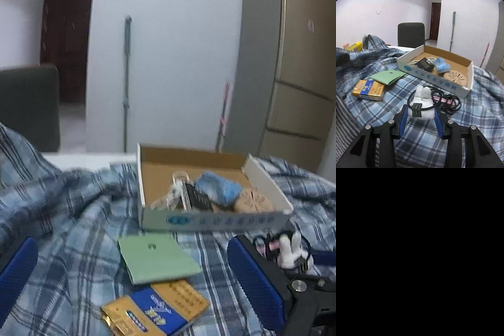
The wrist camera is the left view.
1. Figure out the depth difference between the green pouch at x=157, y=259 and the closer cigarette pack at x=155, y=315
(in cm) Return JSON.
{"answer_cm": 6.2}
2. The spot at x=39, y=10 or the spot at x=123, y=74, farther from camera? Return JSON.
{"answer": "spot at x=39, y=10"}
3. What's the depth to the spot at x=200, y=222? (in cm) Return JSON.
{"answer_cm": 29.5}
4. depth from camera for the spot at x=196, y=70
(in cm) Return JSON.
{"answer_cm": 136.9}
5. Looking at this photo, is the spot at x=116, y=246 farther from the camera than the spot at x=143, y=26? Return JSON.
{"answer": false}
6. Straight-line distance, the green pouch at x=157, y=259 to the cigarette pack at x=155, y=315? (in cm) Return JSON.
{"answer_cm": 6.8}
